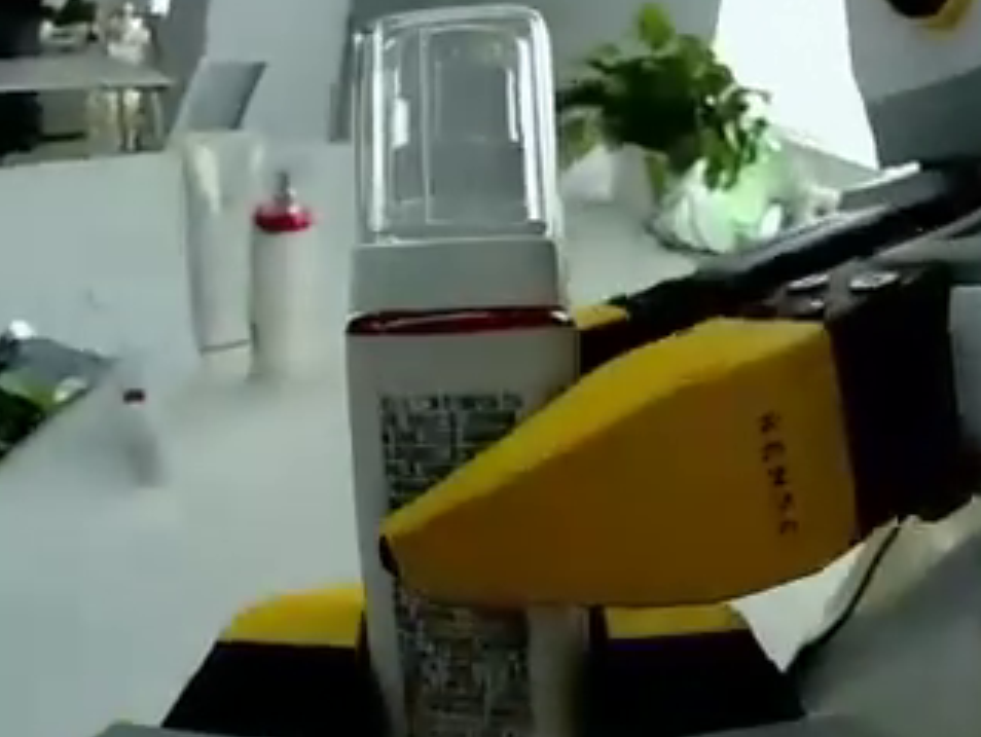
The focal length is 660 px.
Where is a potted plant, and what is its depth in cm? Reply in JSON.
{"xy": [658, 97], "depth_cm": 105.1}
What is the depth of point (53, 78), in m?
2.029
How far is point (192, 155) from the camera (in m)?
0.383
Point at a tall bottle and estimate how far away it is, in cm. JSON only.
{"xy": [461, 328], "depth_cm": 7.5}
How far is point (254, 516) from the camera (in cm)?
33.5
